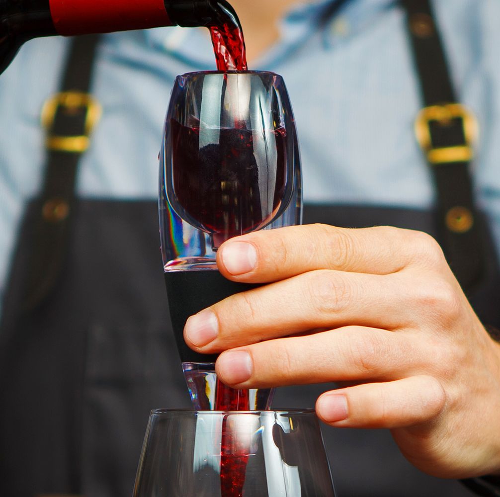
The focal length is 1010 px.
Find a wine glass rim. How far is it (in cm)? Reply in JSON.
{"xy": [233, 412], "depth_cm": 35.0}
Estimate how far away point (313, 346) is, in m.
0.386
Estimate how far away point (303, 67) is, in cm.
79.5
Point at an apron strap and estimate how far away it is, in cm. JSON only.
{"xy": [61, 168], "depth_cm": 74.7}
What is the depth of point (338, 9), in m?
0.802
